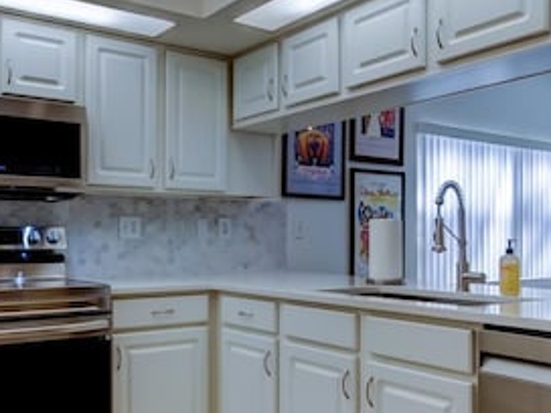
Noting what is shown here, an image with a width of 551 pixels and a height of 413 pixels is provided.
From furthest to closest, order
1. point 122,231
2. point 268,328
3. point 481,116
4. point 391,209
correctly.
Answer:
point 481,116
point 391,209
point 122,231
point 268,328

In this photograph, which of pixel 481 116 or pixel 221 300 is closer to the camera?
pixel 221 300

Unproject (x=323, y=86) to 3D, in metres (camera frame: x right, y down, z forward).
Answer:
(0.20, -0.52, 2.69)

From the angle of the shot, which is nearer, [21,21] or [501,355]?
[501,355]

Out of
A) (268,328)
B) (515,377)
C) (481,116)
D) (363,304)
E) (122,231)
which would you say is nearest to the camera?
(515,377)

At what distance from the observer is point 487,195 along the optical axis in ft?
17.8

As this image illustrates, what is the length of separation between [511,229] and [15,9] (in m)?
4.59

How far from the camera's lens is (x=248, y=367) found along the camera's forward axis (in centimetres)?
260

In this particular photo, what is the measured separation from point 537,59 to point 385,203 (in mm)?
2347

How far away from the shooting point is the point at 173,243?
3.29m

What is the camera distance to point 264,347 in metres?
2.51

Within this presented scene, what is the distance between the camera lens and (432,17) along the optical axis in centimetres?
221

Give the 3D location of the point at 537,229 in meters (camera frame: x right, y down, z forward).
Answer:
(2.45, 0.23, 5.95)

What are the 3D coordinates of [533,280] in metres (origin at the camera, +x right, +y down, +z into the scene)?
(2.35, 0.69, 5.77)

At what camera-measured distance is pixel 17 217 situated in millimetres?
2758

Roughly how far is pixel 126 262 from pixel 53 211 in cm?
46

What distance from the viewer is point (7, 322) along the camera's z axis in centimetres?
217

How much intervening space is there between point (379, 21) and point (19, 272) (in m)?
1.88

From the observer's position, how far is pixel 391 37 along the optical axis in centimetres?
236

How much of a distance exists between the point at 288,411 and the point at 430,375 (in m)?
0.74

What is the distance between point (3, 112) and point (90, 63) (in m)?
0.52

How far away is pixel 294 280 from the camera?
282 centimetres

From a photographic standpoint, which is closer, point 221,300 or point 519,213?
point 221,300
